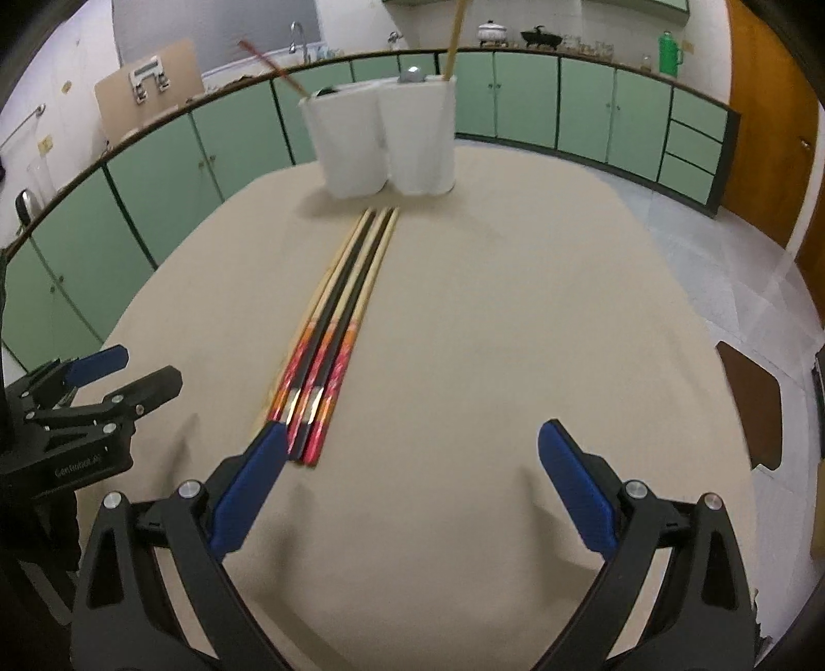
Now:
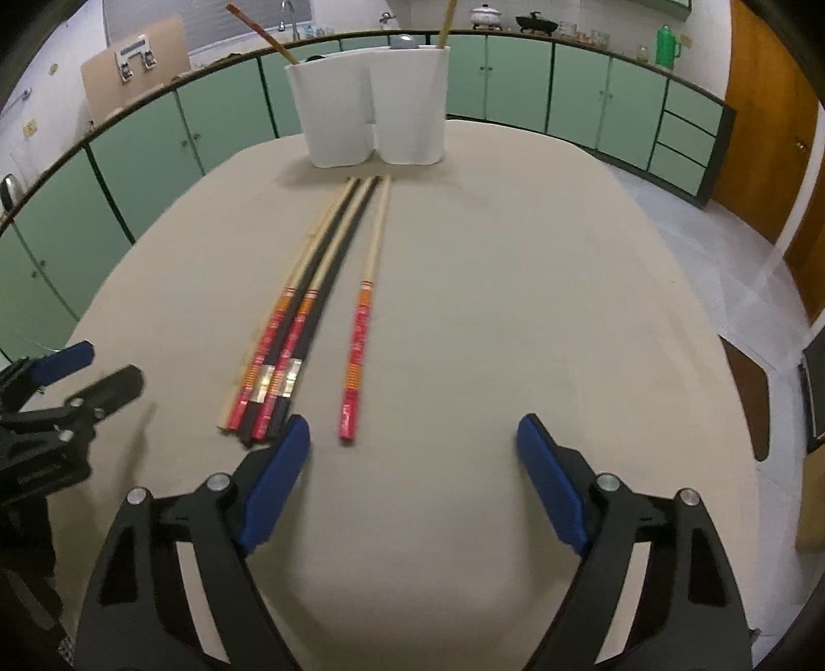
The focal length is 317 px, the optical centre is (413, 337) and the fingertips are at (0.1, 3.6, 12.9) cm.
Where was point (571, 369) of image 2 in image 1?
[576, 389]
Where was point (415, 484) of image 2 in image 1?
[428, 494]
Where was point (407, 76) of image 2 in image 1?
[416, 110]
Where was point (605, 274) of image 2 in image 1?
[608, 299]
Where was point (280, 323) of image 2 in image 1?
[304, 352]
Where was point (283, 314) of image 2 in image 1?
[306, 343]
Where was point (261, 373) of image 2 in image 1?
[288, 397]
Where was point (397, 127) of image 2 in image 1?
[409, 159]
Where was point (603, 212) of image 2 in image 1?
[608, 237]
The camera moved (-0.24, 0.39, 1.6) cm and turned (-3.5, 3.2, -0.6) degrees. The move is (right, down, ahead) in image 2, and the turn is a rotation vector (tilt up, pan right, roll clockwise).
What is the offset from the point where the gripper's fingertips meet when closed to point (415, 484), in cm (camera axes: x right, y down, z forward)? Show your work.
Match in image 1: (428, 494)
Lens distortion: too large to triangulate
Estimated depth ~ 11.1 cm
Right of the camera ~ 0.1 cm
Down from the camera ~ 5.6 cm
Offset = (right, down, depth) - fingertips = (0.1, 5.6, 11.1) - (0.1, 3.6, 12.9) = (0.0, 2.0, -1.8) cm
Is that point where the fingertips would close? maybe
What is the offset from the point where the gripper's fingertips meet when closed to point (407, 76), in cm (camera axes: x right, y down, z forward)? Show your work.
Match in image 1: (416, 110)
Lens distortion: too large to triangulate
Estimated depth ~ 19.9 cm
Right of the camera ~ -0.6 cm
Down from the camera ~ -22.0 cm
Offset = (right, down, depth) - fingertips = (-0.6, -22.0, 19.9) - (0.1, 3.6, 12.9) = (-0.7, -25.6, 7.0) cm
Is that point where the fingertips would close? no
